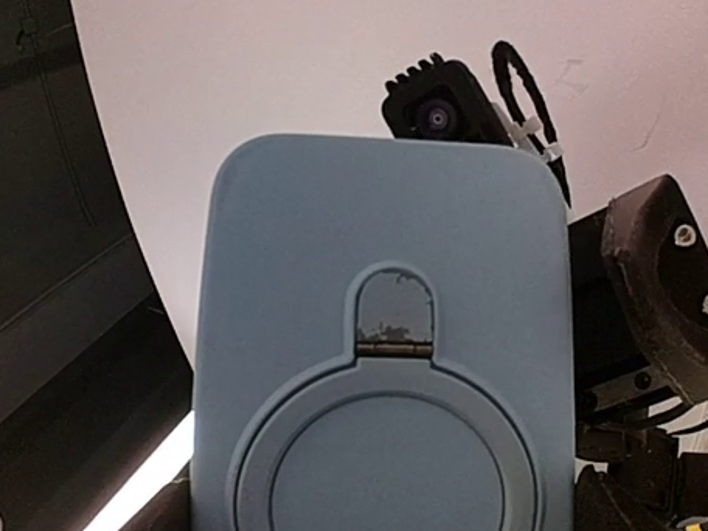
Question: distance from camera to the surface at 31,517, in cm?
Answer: 206.5 centimetres

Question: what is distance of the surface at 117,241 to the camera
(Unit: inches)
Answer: 107.5 inches

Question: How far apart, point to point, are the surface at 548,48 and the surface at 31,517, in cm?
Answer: 278.7 centimetres

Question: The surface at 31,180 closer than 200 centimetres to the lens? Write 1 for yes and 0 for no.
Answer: 0

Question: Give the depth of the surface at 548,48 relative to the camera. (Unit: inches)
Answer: 18.8 inches

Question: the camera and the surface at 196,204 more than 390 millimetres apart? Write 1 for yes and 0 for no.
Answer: 1

